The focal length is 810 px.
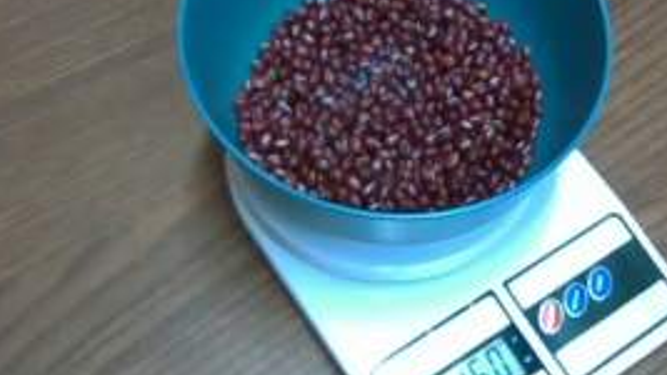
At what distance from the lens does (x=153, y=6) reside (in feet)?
1.51

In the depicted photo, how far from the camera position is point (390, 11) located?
0.39m

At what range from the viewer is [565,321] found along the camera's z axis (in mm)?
348

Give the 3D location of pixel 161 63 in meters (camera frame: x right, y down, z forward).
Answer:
(-0.086, -0.061, 0.442)

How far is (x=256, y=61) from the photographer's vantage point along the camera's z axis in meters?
0.37

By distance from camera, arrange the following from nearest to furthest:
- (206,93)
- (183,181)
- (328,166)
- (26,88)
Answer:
(206,93), (328,166), (183,181), (26,88)

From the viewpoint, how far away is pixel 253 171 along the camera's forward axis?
29.2cm

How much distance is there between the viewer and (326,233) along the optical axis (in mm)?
323

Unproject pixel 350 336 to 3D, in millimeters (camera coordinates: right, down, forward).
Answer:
(8, 63, 345)

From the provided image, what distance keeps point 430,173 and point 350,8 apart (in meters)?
0.09

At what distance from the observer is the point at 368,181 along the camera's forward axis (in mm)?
346

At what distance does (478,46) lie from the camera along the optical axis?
0.37 m

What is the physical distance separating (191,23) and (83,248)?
0.419 feet

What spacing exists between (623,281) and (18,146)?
0.29 m

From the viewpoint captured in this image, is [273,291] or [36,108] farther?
[36,108]

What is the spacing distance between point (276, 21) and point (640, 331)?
214 millimetres

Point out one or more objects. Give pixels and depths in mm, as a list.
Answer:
- display [480, 371]: 338 mm

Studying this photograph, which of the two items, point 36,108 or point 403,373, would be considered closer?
point 403,373
